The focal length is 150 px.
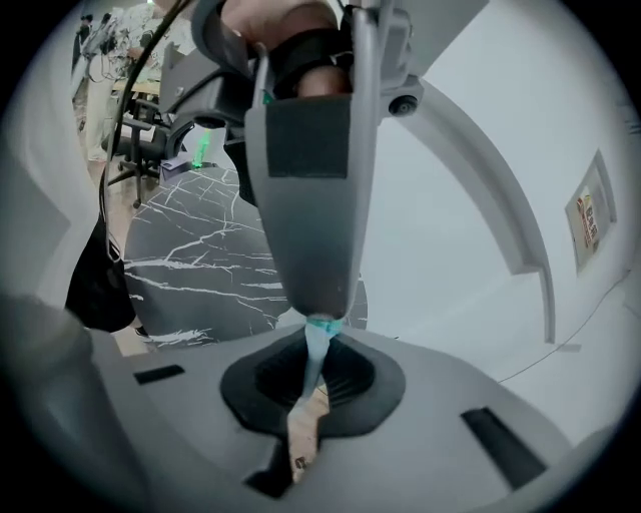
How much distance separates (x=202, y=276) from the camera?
25.8cm

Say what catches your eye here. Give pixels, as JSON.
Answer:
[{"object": "zipper pouch", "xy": [303, 406]}]

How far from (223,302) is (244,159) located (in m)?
0.27

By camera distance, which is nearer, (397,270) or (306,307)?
(306,307)

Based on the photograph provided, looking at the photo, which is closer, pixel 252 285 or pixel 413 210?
pixel 252 285

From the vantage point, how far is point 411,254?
67.5 centimetres

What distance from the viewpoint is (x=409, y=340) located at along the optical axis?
808 mm

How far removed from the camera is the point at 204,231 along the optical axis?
1.028 ft

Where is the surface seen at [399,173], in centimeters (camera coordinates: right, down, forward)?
(35.4, -35.3, 58.8)

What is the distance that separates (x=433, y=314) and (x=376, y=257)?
1.573ft

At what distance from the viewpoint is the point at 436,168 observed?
20.09 inches

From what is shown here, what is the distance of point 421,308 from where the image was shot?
28.58 inches

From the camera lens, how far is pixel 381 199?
2.168 ft

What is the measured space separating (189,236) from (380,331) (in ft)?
3.51

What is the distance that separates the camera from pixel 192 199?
13.06 inches

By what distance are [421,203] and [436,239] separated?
0.601ft

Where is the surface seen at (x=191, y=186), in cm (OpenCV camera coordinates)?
(-38.3, -19.6, 34.9)

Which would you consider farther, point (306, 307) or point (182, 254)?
point (182, 254)
